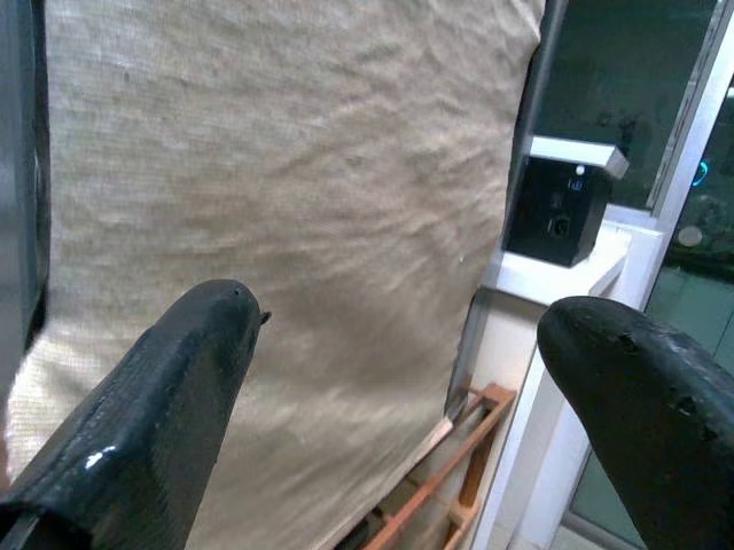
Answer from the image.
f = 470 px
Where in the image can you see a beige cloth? column 263, row 205
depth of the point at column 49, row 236 The depth of the point at column 49, row 236 is 0.127 m.
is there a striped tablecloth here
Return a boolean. False
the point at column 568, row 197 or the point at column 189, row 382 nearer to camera Of the point at column 189, row 382 and the point at column 568, row 197, the one nearer the lens is the point at column 189, row 382.
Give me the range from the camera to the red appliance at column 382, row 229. I can't answer that: there isn't a red appliance in the photo.
